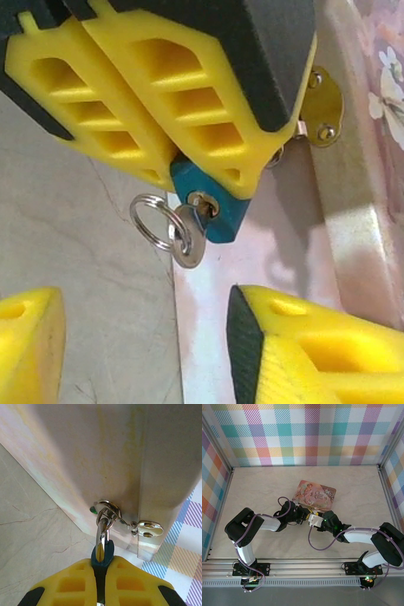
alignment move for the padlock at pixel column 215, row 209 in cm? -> Adjust 1.6 cm right and 1.0 cm up.
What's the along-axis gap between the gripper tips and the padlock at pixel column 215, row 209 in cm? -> Estimated 2.1 cm.
